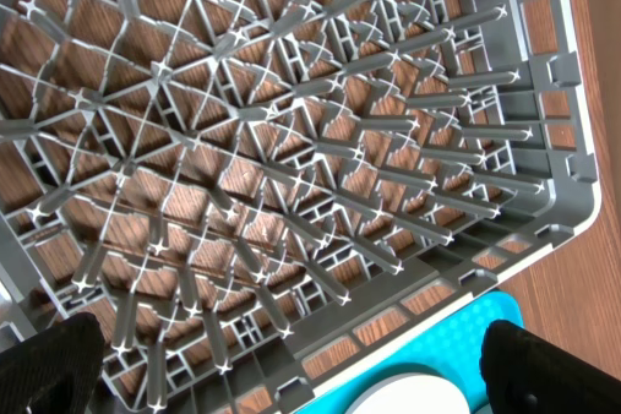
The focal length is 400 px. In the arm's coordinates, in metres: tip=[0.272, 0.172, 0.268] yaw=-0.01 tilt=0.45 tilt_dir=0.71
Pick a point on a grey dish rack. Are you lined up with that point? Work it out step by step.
Grey dish rack: at (535, 164)
Going straight down, the gripper lands at: (188, 184)
Offset right in the image: about 0.353 m
Offset up in the image: about 0.012 m
Image right, in the arm's axes = (cos(yaw), sin(yaw)) = (cos(-0.01), sin(-0.01)) = (1.000, -0.010)
Image up, in the arm's axes = (-sin(yaw), cos(yaw)) = (0.010, 1.000)
Move = offset right * image right + offset up * image up = 0.353 * (1.000, -0.010) + 0.012 * (0.010, 1.000) = (0.353, 0.008) m
Target = tip + move = (0.272, 0.172) + (0.353, 0.008) = (0.625, 0.180) m
Length of the move = sqrt(0.353^2 + 0.008^2) = 0.353 m
Lined up (within 0.02 m)? 0.353 >= 0.02, so no
